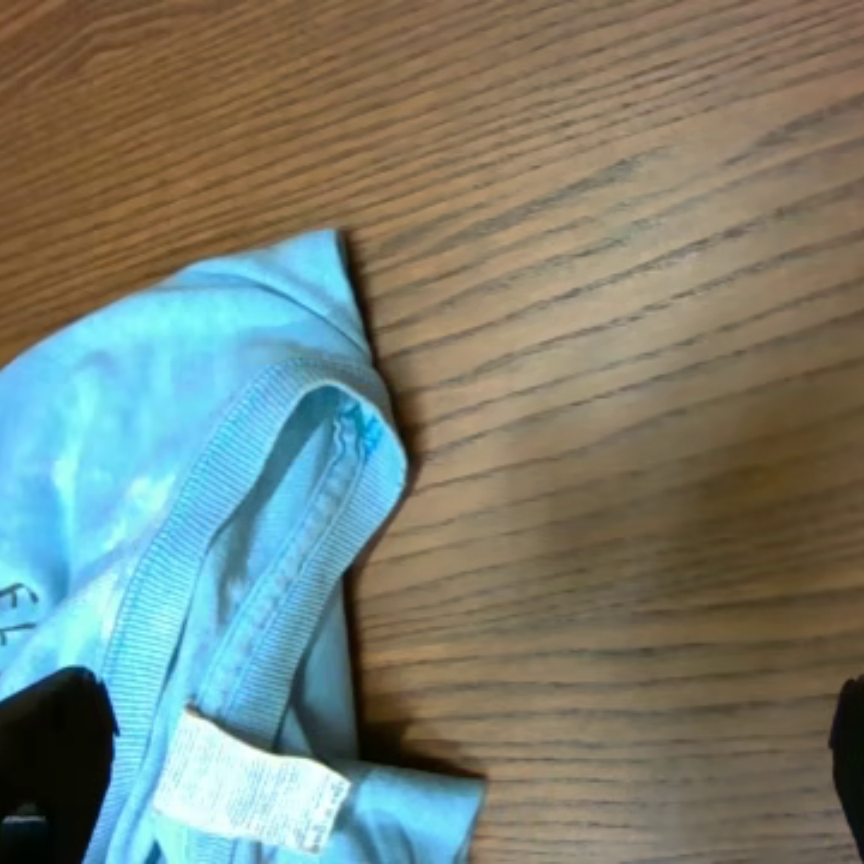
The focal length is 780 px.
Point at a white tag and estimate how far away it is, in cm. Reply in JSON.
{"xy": [246, 793], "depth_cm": 20.4}
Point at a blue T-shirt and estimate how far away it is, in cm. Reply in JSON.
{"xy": [111, 519], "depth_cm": 22.0}
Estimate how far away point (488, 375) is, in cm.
22.2
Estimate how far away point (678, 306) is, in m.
0.207
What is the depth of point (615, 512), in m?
0.216
